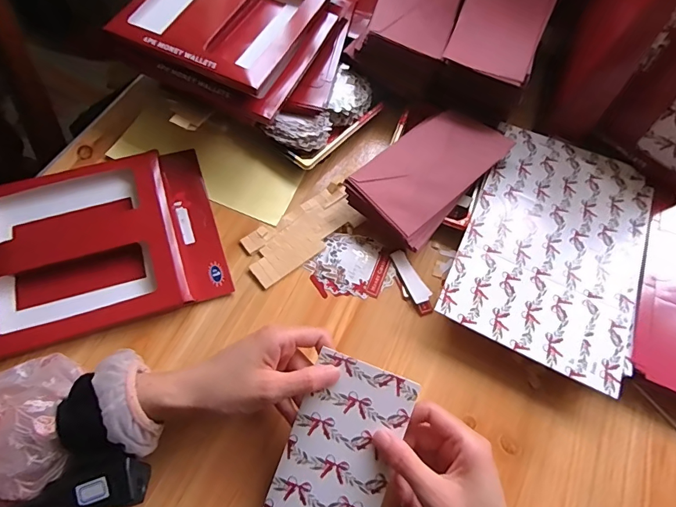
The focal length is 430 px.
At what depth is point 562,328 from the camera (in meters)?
0.424

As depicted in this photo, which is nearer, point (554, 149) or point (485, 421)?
point (485, 421)

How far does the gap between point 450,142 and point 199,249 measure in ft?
1.000

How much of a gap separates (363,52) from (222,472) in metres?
0.478

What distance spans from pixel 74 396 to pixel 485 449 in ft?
1.027

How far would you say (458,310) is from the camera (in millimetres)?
418

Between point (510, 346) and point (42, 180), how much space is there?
511 millimetres

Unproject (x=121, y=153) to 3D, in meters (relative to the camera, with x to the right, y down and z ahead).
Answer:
(-0.256, -0.118, 0.483)

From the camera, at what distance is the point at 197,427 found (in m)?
0.366

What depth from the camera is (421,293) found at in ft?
1.463

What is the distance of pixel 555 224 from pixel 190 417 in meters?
0.416

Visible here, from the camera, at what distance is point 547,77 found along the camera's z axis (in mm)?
617

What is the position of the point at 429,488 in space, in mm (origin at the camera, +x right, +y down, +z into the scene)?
(64, 167, 308)

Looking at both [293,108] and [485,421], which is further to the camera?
[293,108]

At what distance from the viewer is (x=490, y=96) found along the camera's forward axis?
0.511m

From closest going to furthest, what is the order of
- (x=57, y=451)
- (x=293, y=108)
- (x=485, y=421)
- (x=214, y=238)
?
(x=57, y=451), (x=485, y=421), (x=214, y=238), (x=293, y=108)

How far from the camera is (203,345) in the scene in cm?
40.0

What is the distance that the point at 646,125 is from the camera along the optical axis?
0.501 m

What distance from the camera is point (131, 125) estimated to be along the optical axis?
500 millimetres

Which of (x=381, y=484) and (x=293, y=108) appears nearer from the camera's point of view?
(x=381, y=484)

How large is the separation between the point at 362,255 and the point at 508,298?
150mm

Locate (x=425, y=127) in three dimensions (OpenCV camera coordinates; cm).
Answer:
(10.2, -14.9, 51.1)

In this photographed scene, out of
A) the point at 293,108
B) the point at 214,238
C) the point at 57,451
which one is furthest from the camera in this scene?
the point at 293,108
